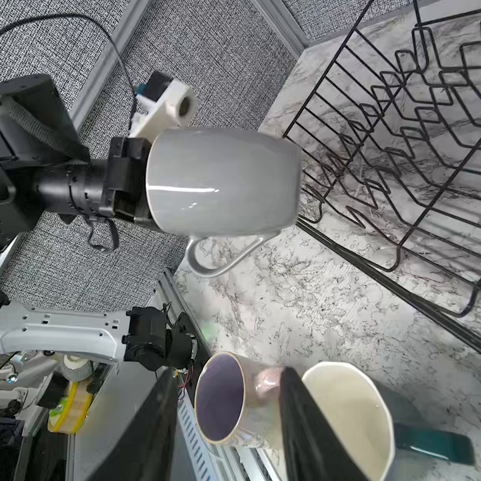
**How much approach distance remains between the fingertips and the grey mug at (221, 180), in inches? Digits only.**
4.7

**Gripper-to-grey mug at (221, 180) alignment offset, please. (Unit: inches)**
0.0 left, 1.2 up

